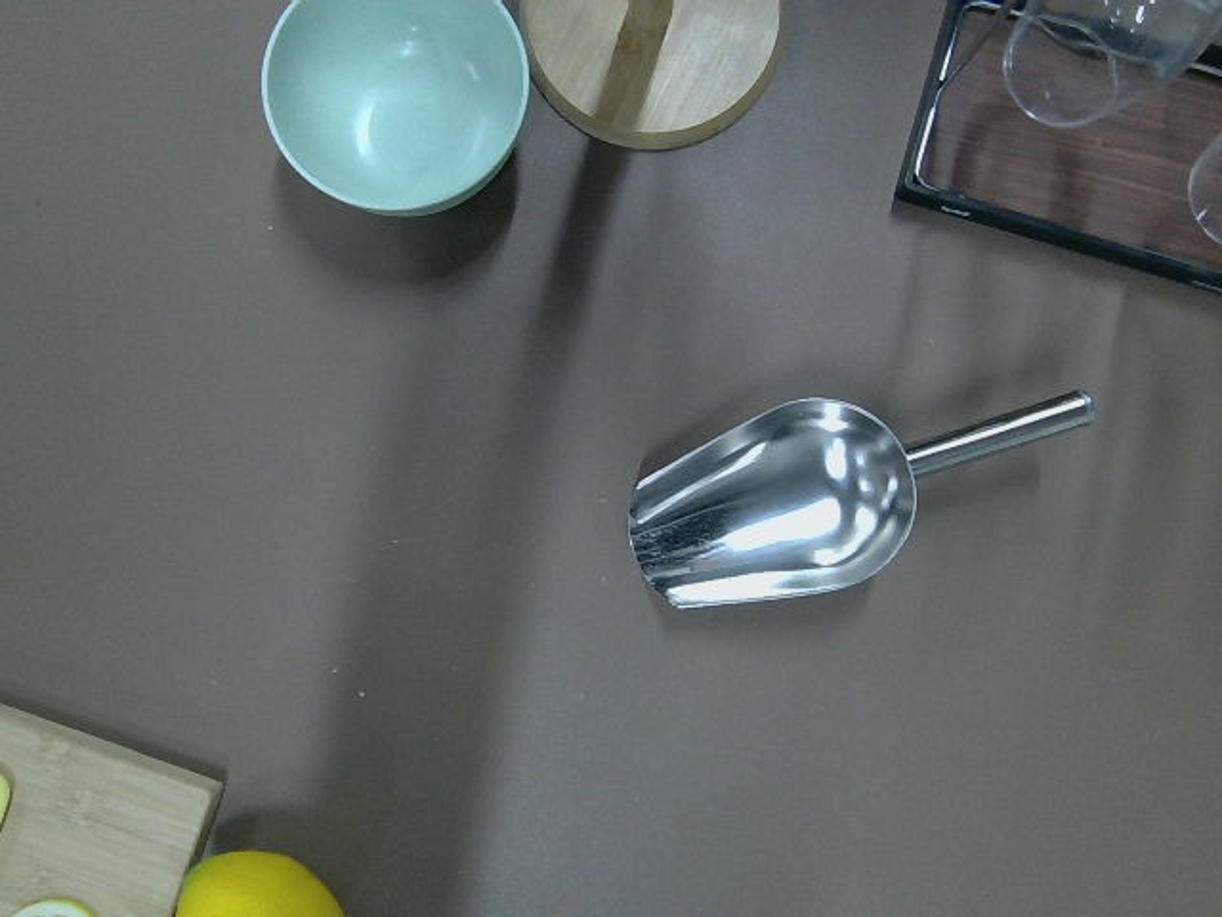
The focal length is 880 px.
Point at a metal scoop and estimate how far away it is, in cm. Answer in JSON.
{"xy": [795, 505], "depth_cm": 46.2}
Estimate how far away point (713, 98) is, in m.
0.492
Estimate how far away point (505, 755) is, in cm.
47.2
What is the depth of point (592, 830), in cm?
46.9
